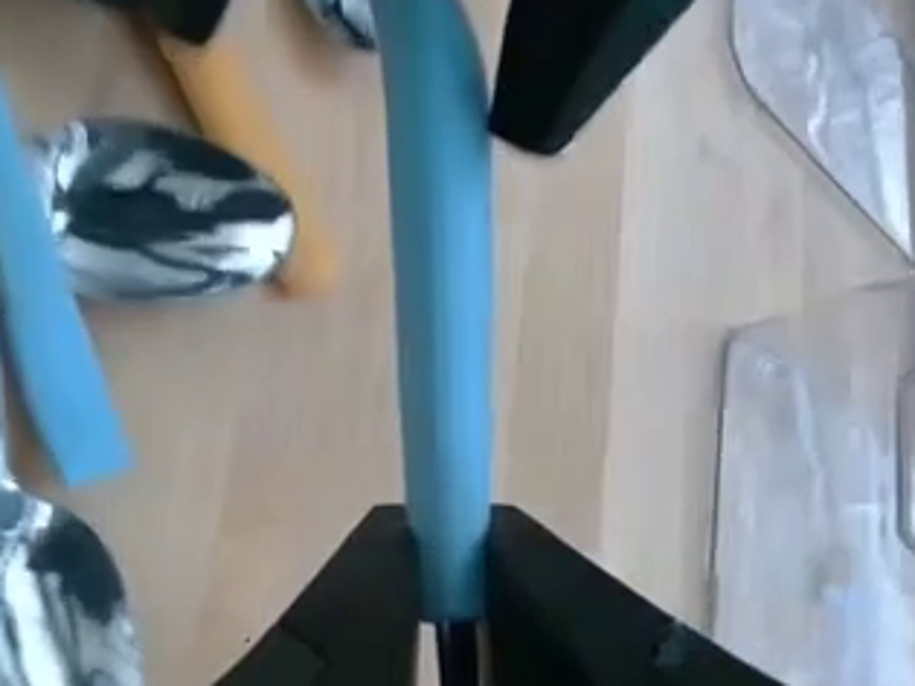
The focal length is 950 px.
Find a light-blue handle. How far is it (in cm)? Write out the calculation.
Position in the image: (437, 94)
Edges: (395, 277), (491, 268)
Apparent span = √((491 − 395)² + (277 − 268)²) = 96 px
Actual span ≈ 1.0 cm
Distance from the camera = focal length × actual span ÷ apparent span = 950 × 1.0 ÷ 96 = 9.9 cm
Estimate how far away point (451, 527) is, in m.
0.10
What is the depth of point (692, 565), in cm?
34.0
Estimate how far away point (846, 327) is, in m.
0.36
